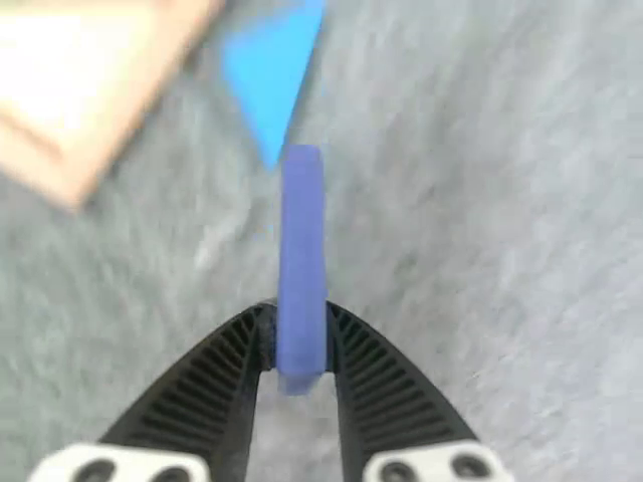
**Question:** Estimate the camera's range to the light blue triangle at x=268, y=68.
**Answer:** Approximately 14.0cm.

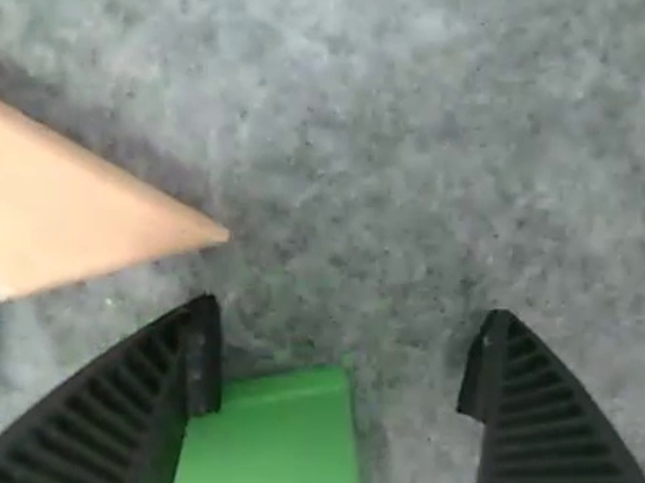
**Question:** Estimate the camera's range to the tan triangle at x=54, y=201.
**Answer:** Approximately 10.3cm.

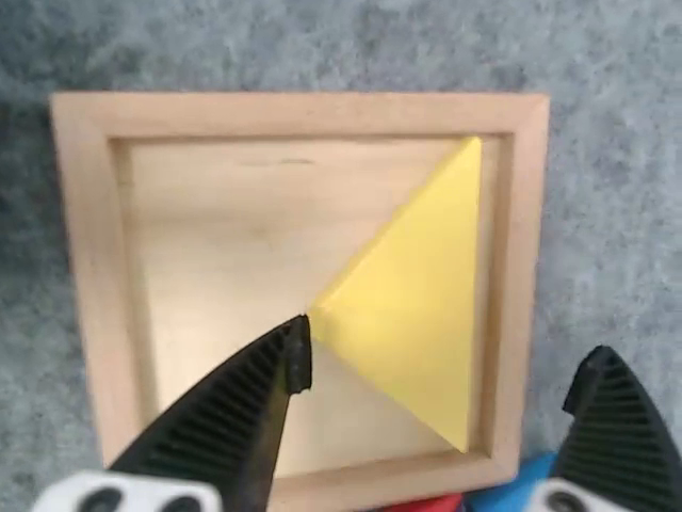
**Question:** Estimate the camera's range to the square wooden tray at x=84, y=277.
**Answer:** Approximately 12.4cm.

